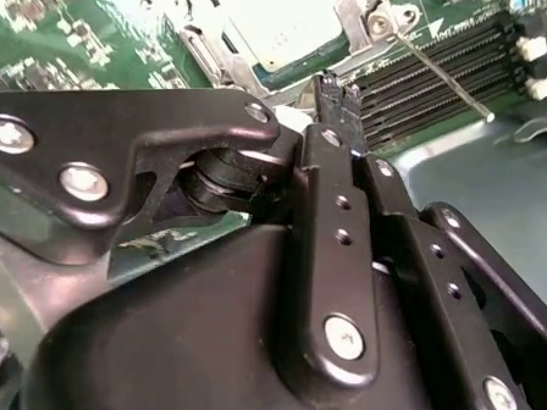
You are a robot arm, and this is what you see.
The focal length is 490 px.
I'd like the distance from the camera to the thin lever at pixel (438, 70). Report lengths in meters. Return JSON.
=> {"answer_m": 0.215}
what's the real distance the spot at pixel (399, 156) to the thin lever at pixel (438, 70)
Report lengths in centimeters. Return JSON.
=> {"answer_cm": 4.7}
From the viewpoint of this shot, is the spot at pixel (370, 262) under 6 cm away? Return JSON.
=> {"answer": false}
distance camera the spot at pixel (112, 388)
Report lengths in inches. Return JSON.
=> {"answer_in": 2.2}
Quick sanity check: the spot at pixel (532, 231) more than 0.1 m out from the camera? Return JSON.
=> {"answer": true}
